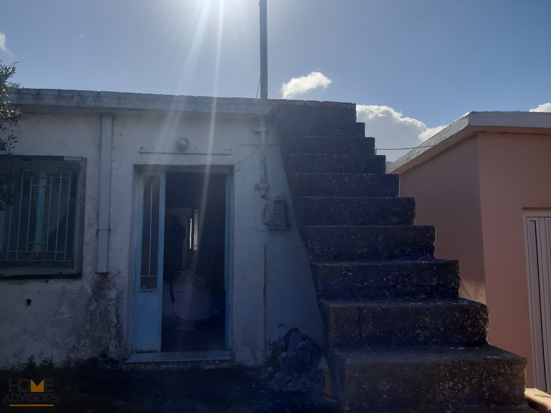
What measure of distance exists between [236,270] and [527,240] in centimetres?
337

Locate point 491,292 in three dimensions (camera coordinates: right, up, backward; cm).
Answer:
(237, -94, -375)

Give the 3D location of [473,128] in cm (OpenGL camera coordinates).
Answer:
(222, 87, -383)

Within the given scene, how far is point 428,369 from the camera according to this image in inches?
78.9

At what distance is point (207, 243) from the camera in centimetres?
798

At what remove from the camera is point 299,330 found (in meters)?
4.02

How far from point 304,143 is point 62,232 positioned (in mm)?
3075

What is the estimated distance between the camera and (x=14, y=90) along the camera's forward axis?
3789 millimetres

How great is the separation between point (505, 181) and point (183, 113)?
3.85m

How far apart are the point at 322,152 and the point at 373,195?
78 centimetres

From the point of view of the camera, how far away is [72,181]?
4141 mm

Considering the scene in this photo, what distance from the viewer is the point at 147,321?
13.5 ft

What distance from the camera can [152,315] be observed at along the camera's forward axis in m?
4.12

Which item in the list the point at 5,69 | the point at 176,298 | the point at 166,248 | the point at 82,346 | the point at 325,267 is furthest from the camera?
the point at 166,248

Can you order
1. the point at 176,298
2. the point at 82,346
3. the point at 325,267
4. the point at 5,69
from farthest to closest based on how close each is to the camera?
the point at 176,298 → the point at 82,346 → the point at 5,69 → the point at 325,267

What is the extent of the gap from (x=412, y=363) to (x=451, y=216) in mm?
2960

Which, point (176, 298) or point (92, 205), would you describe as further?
point (176, 298)

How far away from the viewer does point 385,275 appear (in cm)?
262

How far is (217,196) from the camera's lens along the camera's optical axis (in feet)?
25.0

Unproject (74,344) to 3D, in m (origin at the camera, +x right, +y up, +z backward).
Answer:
(-2.27, -1.56, -3.85)

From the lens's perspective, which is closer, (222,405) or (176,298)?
(222,405)

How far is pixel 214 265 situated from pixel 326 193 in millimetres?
4880

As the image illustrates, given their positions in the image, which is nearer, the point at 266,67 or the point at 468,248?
the point at 468,248
